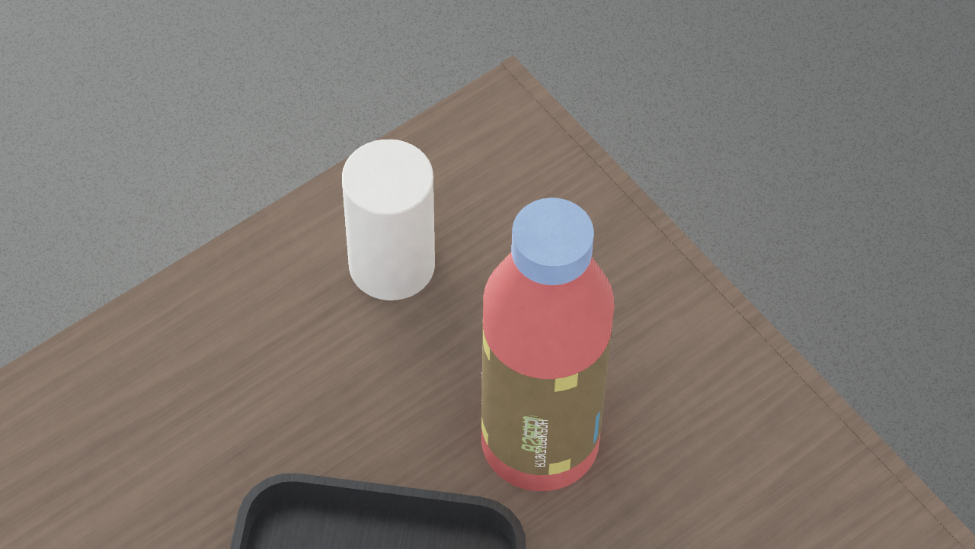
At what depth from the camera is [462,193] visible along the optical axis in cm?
104.0

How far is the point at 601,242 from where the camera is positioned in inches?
40.39

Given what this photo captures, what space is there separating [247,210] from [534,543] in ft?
3.327

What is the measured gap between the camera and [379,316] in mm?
1004

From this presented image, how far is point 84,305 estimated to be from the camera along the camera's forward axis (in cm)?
187.2

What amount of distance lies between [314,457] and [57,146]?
1049 millimetres

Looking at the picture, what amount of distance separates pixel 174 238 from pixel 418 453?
973mm

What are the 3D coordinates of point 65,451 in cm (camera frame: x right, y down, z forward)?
(-17.9, 7.5, 96.8)

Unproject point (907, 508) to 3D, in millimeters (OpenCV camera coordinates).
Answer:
(176, 98, 957)

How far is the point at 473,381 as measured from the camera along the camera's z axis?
0.987 metres

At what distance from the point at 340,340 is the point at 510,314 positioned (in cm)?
15.7

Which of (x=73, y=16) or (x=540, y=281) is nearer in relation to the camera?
(x=540, y=281)

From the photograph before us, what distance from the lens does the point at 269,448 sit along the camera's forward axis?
3.180ft

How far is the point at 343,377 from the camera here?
3.241 ft

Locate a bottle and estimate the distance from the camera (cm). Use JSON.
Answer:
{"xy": [545, 350], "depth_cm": 86.2}

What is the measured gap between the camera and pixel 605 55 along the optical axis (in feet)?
6.606

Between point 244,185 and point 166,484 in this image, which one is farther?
point 244,185

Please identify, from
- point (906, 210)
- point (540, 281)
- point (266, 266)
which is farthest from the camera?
point (906, 210)
